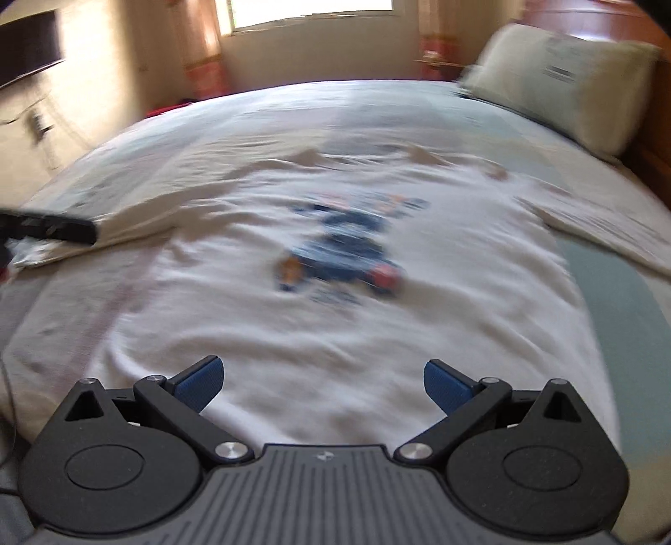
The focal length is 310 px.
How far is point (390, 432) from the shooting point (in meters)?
0.162

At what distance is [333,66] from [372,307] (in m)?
2.456

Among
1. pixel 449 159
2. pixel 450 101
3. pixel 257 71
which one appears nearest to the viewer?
pixel 449 159

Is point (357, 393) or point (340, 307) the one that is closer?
point (357, 393)

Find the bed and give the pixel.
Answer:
(620,318)

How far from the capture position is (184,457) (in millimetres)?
51

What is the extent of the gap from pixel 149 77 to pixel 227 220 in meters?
2.722

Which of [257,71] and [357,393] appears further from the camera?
[257,71]

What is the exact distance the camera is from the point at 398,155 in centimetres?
43.9

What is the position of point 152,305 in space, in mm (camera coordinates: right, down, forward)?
(-159, 17, 258)

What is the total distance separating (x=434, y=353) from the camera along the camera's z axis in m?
0.198

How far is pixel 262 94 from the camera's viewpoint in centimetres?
111.9

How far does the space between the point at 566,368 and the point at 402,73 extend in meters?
2.467

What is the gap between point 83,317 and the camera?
0.266m

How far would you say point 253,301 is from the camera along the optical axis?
251 mm

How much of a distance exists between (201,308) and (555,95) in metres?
0.857

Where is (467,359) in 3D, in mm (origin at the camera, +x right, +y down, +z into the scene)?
(96, 48, 191)

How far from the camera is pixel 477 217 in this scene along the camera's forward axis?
0.983ft
